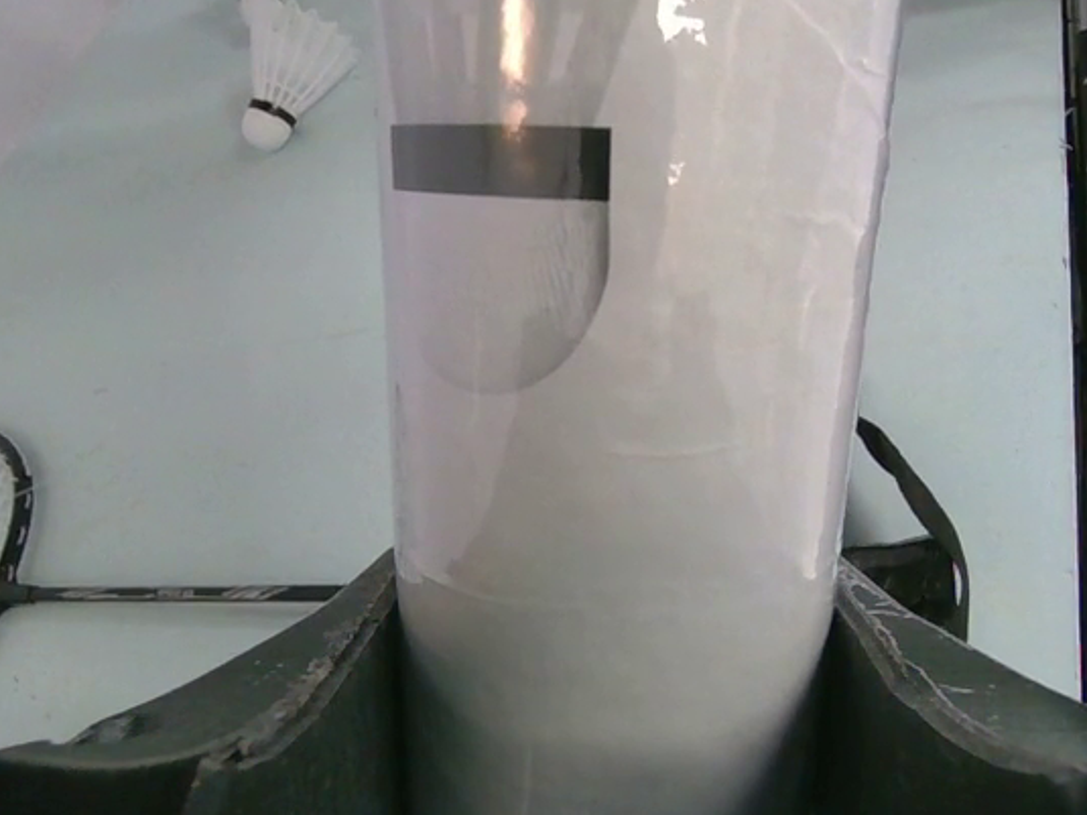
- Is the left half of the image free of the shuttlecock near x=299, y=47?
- No.
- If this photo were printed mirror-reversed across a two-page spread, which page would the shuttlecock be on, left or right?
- Right.
